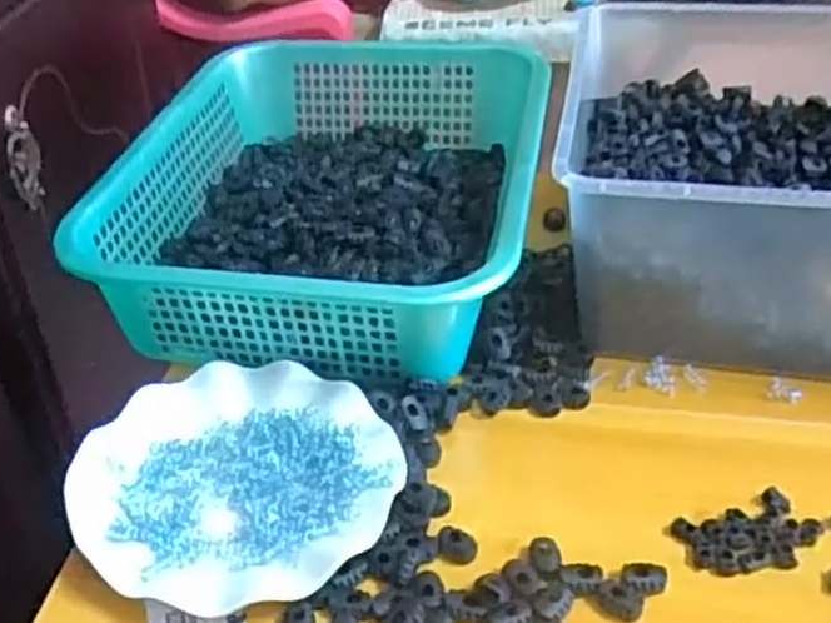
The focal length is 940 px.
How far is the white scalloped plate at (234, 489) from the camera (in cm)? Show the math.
Opposite edges: (64, 480), (406, 480)
Actual span: about 20.0 cm
Apparent span = 406 - 64 = 342 px
Depth = focal length * actual span / apparent span = 940 * 20.0 / 342 = 55.0 cm
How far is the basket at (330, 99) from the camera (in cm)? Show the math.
Opposite edges: (56, 226), (528, 223)
Actual span: about 36.8 cm
Apparent span = sqrt((528 - 56)^2 + (226 - 223)^2) = 472 px
Depth = focal length * actual span / apparent span = 940 * 36.8 / 472 = 73.3 cm
